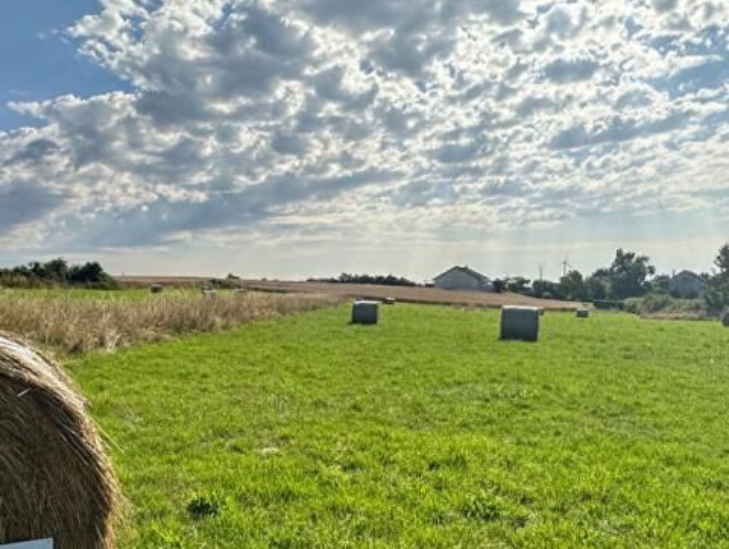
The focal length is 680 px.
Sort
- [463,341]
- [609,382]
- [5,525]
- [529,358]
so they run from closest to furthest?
1. [5,525]
2. [609,382]
3. [529,358]
4. [463,341]

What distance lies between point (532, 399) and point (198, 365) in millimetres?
6913

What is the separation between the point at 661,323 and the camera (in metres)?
40.9

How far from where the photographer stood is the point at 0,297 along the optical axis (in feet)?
61.5

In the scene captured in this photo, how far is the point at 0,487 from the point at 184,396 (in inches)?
317

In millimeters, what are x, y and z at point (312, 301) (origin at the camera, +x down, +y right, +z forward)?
(2198, -3900, 46248)

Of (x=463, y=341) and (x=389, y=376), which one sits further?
(x=463, y=341)

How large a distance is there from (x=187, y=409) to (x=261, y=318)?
73.2 feet

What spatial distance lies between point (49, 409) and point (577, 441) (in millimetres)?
7217

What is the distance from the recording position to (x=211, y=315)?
25.2 m

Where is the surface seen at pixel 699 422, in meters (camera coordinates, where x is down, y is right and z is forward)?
(2.22, 4.76, 10.15)

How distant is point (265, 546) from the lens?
4.71m

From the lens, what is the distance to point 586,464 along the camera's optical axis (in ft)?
24.6

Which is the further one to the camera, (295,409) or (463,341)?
(463,341)

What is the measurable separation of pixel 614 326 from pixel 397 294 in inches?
1513

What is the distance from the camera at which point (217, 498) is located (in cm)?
566

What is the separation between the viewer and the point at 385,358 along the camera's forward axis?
56.3 ft

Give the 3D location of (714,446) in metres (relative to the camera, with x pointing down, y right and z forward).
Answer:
(2.19, 4.25, 8.65)

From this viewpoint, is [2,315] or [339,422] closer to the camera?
[339,422]

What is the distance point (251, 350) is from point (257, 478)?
11.5 metres

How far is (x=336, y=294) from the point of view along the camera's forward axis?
64961mm

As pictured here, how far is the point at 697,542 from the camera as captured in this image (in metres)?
5.35

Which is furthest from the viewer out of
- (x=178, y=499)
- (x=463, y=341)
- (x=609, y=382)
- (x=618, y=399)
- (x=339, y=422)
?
(x=463, y=341)
